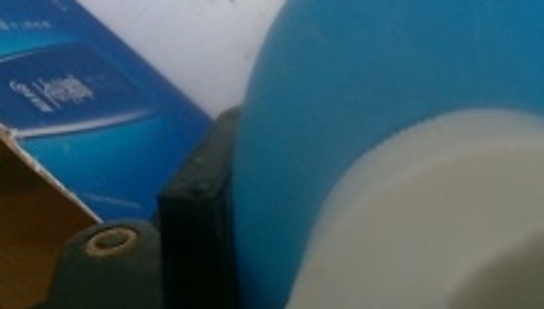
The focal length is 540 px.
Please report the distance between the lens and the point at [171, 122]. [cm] I'd estimate 35.8 centimetres.
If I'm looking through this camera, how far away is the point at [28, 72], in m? Around 0.293 metres.
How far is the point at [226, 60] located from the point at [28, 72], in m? 0.130 metres or so.
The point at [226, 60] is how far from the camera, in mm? Its depth is about 384 millimetres.
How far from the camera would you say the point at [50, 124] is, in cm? 27.2 centimetres, roughly.
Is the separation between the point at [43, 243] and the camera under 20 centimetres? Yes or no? no
